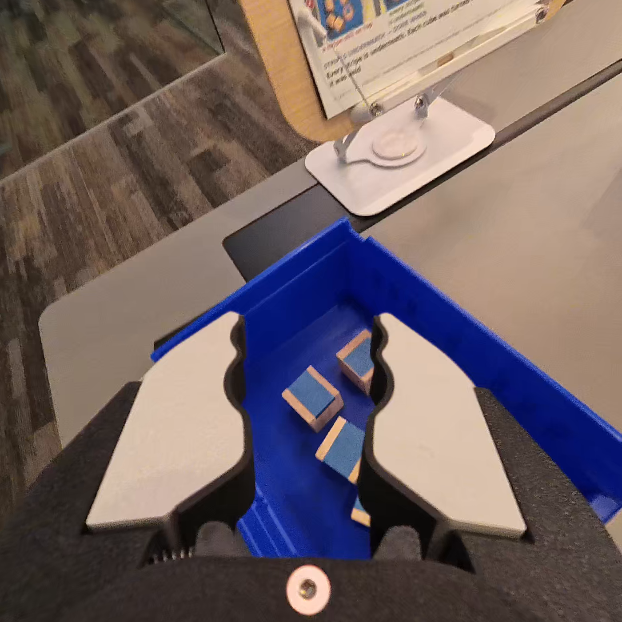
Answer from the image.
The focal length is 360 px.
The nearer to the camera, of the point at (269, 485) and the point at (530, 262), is the point at (269, 485).
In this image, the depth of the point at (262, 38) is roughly 31 centimetres.
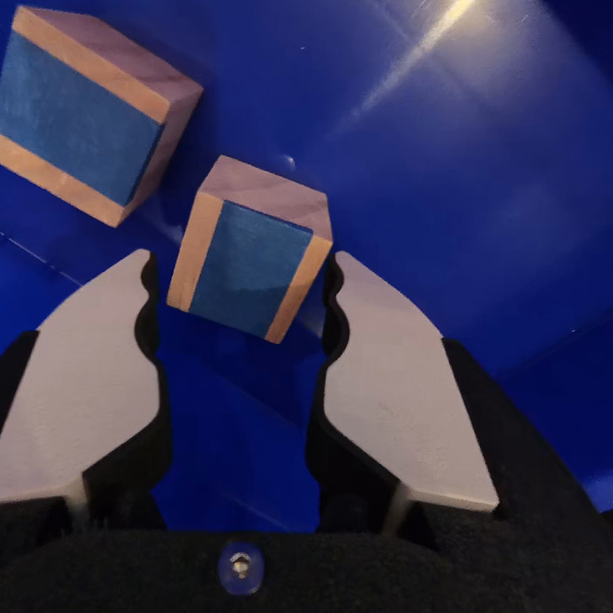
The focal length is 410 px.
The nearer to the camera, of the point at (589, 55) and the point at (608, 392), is the point at (589, 55).
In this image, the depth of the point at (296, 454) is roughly 20 centimetres.
